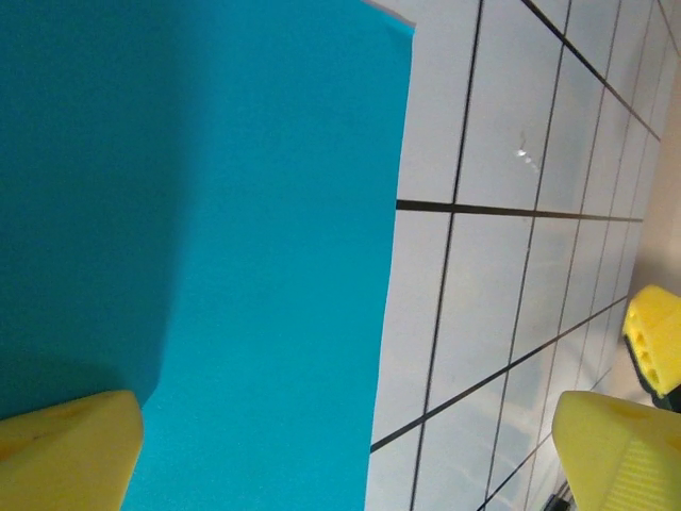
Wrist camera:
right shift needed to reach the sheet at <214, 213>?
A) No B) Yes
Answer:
A
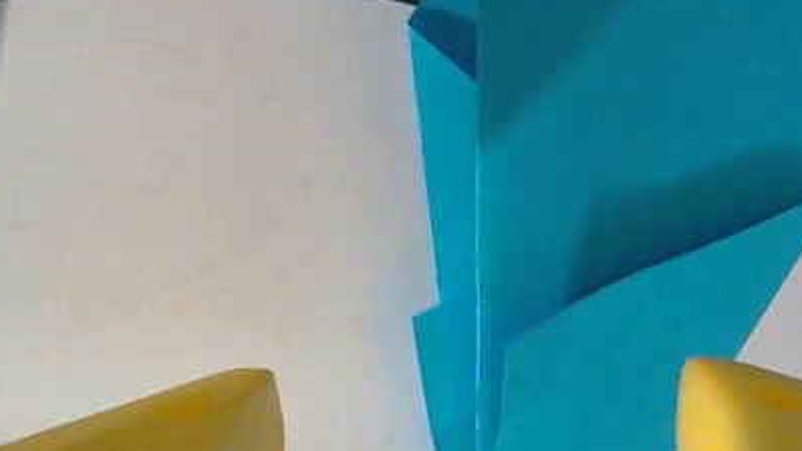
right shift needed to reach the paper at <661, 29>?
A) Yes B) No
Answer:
A
